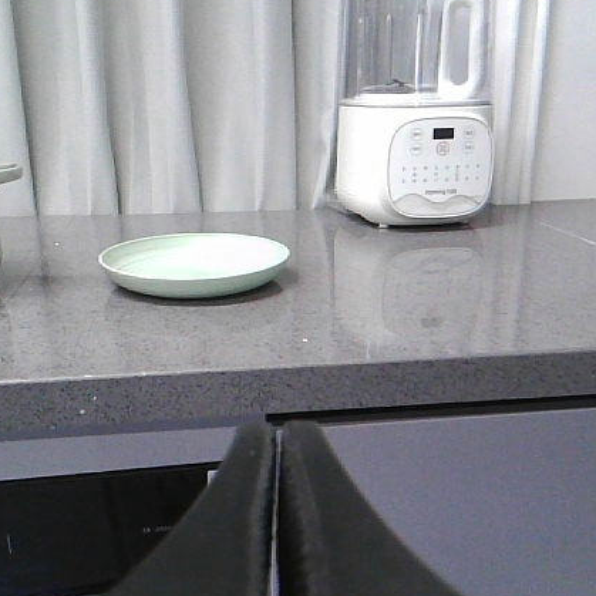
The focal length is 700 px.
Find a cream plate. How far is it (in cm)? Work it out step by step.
Pixel: (184, 263)
Edge pixels: (103, 265), (282, 265)
Size in pixels = 282 - 103 = 179 px
Real size ~ 17.9 cm
Distance = focal length * real size / size in pixels = 700 * 17.9 / 179 = 70.0 cm
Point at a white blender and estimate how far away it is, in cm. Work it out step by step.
Pixel: (414, 120)
Edge pixels: (342, 102), (490, 102)
Size in pixels = 490 - 342 = 148 px
Real size ~ 19.7 cm
Distance = focal length * real size / size in pixels = 700 * 19.7 / 148 = 93.2 cm
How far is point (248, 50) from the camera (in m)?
1.045
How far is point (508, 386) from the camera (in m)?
0.549
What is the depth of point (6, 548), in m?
0.546
